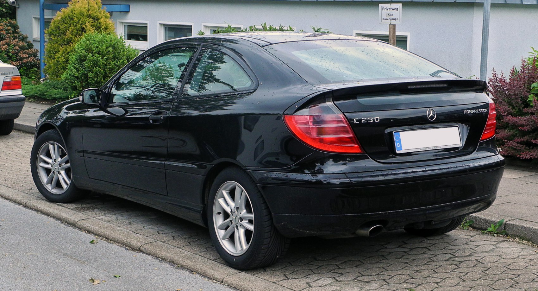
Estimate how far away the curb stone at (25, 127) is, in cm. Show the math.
Opposite edges: (14, 125), (35, 129)
Real size ~ 37.2 cm
Apparent size = sqrt((35 - 14)**2 + (129 - 125)**2) = 21 px
Focal length ~ 650 px
Depth = focal length * real size / apparent size = 650 * 37.2 / 21 = 1151.4 cm
